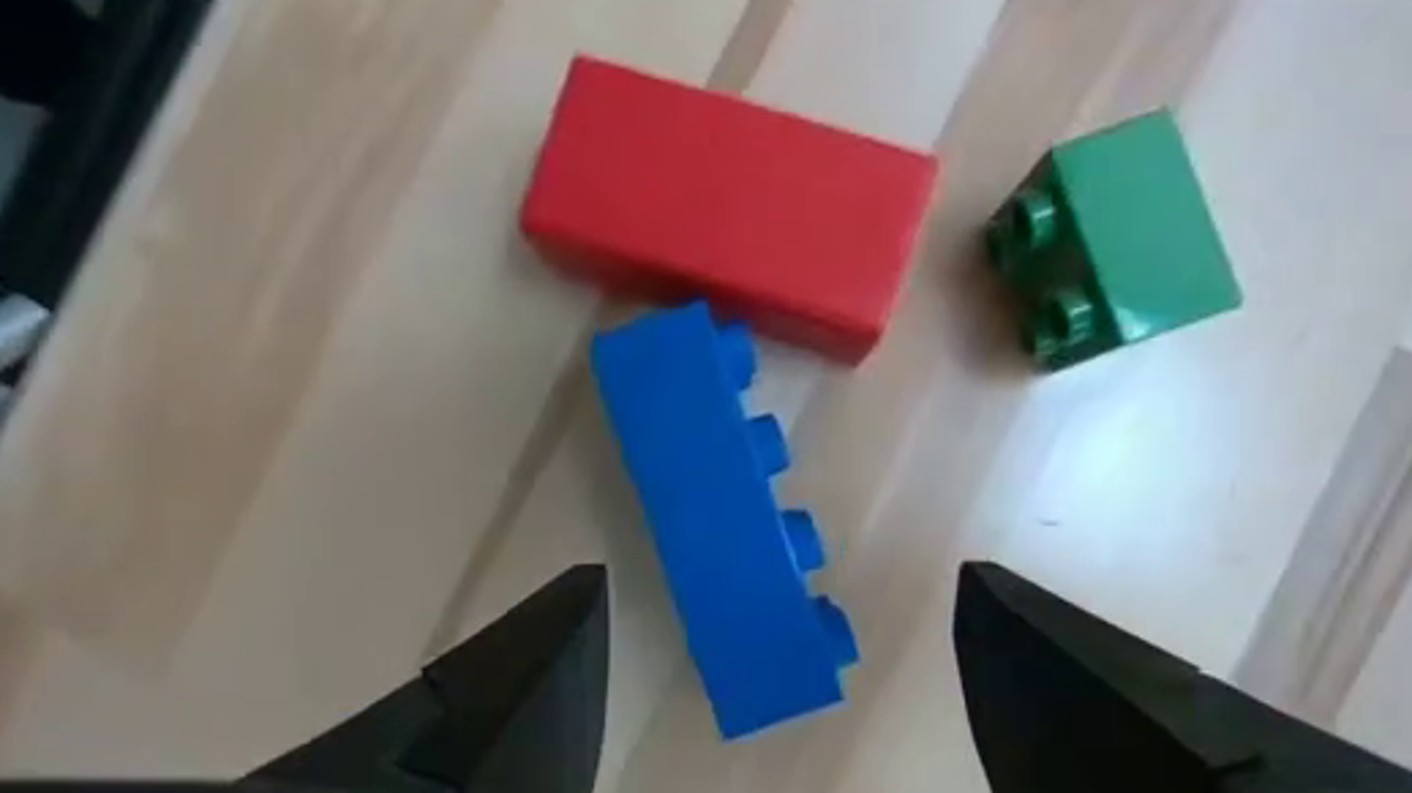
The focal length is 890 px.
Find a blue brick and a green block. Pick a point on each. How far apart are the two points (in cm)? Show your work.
Blue brick: pixel (671, 363), depth ≈ 13.7 cm
Green block: pixel (1102, 241), depth ≈ 13.2 cm
Difference in the image plane ≈ 6.7 cm
Depth difference = 13.7 − 13.2 = 0.5 cm
Total distance = √(difference in the image plane² + depth difference²) = √(6.7² + 0.5²) = 6.7 cm
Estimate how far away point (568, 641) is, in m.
0.082
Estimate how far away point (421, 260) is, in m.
0.175
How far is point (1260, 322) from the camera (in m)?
0.160
